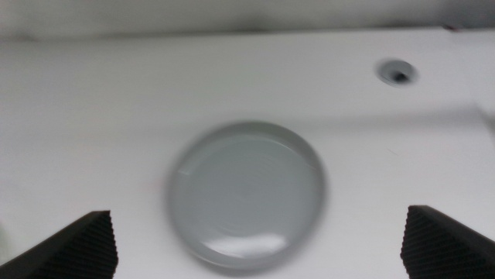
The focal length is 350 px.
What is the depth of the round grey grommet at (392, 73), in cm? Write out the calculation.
Actual size: about 5.6 cm
Opposite edges: (377, 73), (417, 73)
Apparent size = 417 - 377 = 40 px
Depth = focal length * actual size / apparent size = 350 * 5.6 / 40 = 49.0 cm
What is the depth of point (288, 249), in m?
0.366
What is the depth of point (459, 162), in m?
0.419
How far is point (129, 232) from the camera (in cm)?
38.4
